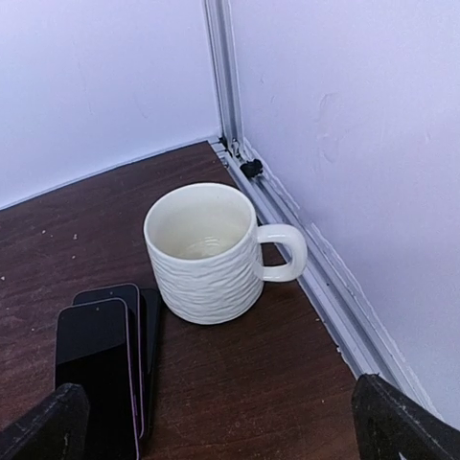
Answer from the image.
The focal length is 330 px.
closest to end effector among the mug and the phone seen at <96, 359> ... the phone
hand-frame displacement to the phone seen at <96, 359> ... 9.8 cm to the left; 10.7 cm down; 11.2 cm forward
